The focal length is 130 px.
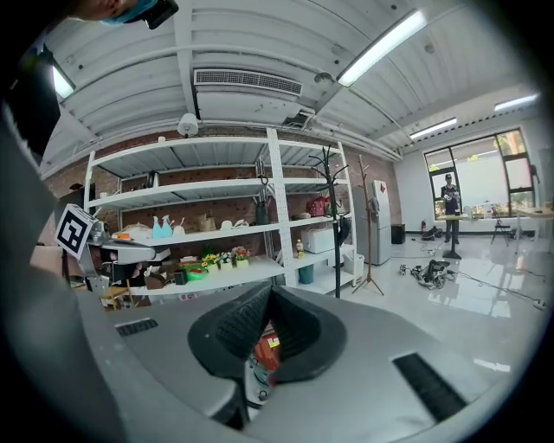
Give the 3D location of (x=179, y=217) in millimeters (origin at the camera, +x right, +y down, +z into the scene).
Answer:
(-1185, -41, 1425)

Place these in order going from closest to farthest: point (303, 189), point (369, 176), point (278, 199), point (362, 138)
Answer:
point (278, 199) < point (303, 189) < point (362, 138) < point (369, 176)

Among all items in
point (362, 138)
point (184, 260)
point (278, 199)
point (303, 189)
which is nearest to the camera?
point (278, 199)

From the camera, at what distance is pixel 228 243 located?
5.347 ft

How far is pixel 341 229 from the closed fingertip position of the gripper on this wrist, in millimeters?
1210

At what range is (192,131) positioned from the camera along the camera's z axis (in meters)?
1.03

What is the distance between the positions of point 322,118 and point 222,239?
2.69 meters

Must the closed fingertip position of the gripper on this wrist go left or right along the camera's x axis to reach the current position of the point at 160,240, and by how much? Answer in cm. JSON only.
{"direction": "left", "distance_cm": 89.1}

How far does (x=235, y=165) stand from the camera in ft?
5.21

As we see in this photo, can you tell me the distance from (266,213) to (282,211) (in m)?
0.15

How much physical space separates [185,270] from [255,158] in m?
1.45

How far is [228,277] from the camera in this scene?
3.556ft

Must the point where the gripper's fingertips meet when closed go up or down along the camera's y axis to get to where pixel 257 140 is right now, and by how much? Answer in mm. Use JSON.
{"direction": "up", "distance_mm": 809}

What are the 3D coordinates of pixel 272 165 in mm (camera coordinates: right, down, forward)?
(-22, -513, 1161)

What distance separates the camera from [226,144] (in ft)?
3.70

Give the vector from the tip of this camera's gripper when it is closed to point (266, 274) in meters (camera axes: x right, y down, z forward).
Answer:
(-0.068, 0.428, 1.009)

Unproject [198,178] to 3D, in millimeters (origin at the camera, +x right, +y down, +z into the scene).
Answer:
(-970, -540, 1493)

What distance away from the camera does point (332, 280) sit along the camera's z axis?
5.022 feet

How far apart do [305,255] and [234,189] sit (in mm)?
1051

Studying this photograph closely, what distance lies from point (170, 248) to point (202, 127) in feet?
5.58

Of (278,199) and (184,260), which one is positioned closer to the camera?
(278,199)

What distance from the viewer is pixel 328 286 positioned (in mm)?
1413

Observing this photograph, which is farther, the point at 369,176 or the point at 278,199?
the point at 369,176

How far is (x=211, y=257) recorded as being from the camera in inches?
47.81

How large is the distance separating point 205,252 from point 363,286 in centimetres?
204.0

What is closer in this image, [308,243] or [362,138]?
[308,243]

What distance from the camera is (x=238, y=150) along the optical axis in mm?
1291
